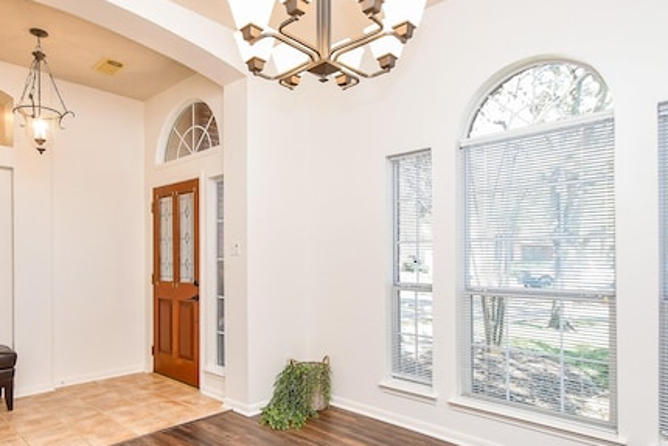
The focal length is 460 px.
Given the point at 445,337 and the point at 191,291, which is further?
the point at 191,291

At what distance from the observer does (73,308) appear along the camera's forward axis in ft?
15.8

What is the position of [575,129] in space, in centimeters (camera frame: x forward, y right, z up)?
(314, 153, 58)

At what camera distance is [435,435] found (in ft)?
11.5

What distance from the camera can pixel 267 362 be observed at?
4.07 metres

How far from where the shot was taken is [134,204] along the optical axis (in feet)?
17.8

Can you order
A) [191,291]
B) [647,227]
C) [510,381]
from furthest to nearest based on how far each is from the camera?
[191,291]
[510,381]
[647,227]

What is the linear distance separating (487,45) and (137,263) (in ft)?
14.3

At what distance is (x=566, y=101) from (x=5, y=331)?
529 centimetres

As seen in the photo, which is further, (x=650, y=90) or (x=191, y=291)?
(x=191, y=291)

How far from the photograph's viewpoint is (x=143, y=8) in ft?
10.9

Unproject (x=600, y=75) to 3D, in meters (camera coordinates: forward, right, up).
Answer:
(3.04, 1.61, 0.89)

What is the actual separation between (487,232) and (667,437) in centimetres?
159

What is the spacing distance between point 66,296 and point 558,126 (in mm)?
4900

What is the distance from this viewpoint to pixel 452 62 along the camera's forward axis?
3.62 meters

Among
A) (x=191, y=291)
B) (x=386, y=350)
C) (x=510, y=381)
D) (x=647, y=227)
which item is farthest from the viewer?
(x=191, y=291)

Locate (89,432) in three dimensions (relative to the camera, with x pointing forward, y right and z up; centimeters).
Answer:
(339, -197, -168)

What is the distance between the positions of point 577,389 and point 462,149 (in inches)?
71.7

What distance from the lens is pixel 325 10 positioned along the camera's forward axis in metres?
2.29

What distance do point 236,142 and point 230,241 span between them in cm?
91

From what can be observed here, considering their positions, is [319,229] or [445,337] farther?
[319,229]

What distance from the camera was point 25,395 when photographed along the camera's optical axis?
167 inches

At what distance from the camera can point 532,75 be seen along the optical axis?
3384 millimetres
